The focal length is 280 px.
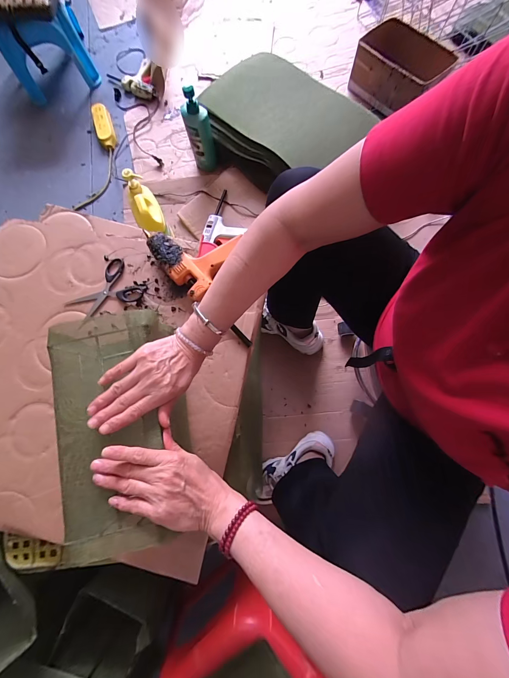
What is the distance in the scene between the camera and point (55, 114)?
1.053 metres

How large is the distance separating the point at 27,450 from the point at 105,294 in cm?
30.3

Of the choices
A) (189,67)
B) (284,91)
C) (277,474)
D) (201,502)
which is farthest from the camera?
(189,67)

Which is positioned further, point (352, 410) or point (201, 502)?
point (352, 410)

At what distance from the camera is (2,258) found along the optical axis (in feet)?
1.748

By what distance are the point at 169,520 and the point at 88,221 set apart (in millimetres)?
572

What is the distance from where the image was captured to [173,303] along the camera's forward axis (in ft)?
1.722

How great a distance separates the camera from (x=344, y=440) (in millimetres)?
779

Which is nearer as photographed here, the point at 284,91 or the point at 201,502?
the point at 201,502

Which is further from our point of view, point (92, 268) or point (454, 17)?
point (454, 17)

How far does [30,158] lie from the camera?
3.197 ft

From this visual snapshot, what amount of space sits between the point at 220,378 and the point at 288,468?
1.055 feet

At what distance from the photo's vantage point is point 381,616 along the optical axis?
25.2 cm

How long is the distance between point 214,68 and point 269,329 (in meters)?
1.109

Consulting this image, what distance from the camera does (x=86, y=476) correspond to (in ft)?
1.111

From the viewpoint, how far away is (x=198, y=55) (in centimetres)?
106.8

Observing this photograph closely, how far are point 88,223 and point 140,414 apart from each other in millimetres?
448

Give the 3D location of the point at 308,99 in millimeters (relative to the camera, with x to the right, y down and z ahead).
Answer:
(168, -756, 862)

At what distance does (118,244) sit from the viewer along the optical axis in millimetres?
547

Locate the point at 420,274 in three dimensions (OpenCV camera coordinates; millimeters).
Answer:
(175, -68, 293)

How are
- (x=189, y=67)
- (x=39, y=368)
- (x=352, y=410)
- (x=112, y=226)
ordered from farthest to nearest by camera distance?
(x=189, y=67)
(x=352, y=410)
(x=112, y=226)
(x=39, y=368)

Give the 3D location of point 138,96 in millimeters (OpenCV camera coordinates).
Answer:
(-446, -931, 1035)

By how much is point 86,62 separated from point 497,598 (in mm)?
1690
